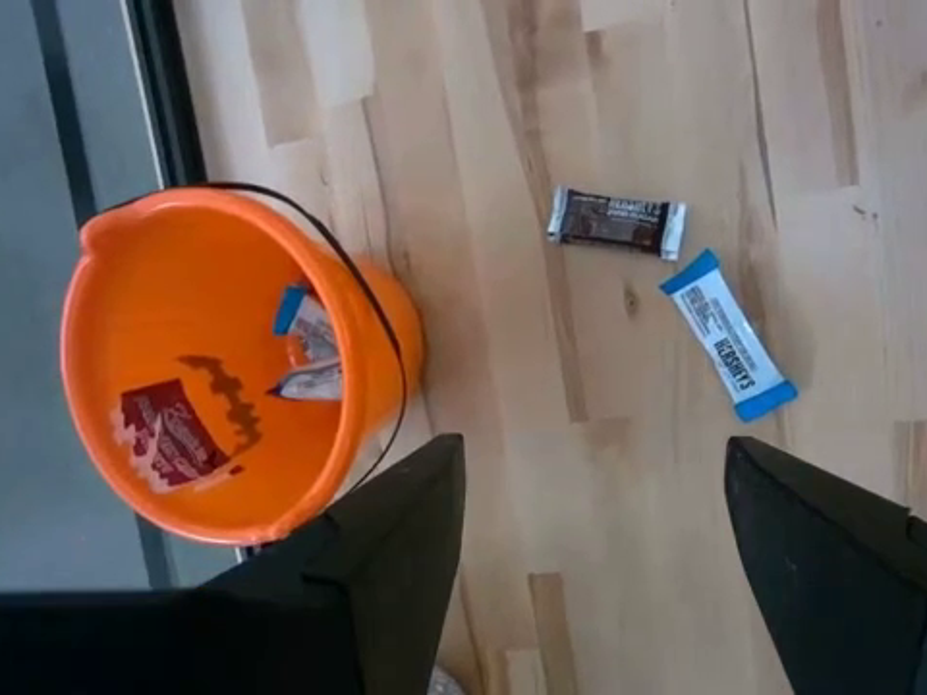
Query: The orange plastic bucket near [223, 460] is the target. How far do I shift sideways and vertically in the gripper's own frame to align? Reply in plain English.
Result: It's 19.0 cm left and 12.1 cm down.
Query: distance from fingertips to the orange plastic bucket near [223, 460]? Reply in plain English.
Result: It measures 30.9 cm.
